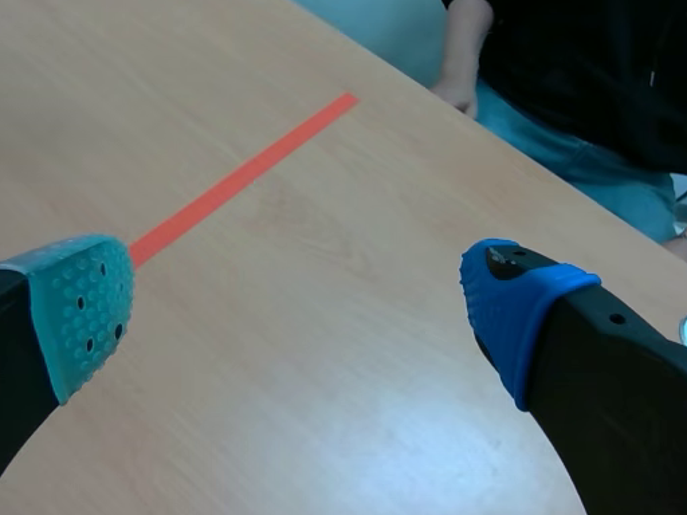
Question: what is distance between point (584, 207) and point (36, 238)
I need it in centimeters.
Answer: 55.8 cm

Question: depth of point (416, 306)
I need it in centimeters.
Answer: 46.7 cm

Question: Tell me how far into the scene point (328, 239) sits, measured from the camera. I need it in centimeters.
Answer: 48.2 cm

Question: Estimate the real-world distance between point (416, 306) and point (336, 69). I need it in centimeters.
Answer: 32.2 cm

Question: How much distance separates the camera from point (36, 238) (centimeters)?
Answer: 41.0 cm

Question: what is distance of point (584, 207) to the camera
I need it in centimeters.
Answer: 60.5 cm

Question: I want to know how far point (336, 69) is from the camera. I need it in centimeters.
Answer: 62.6 cm

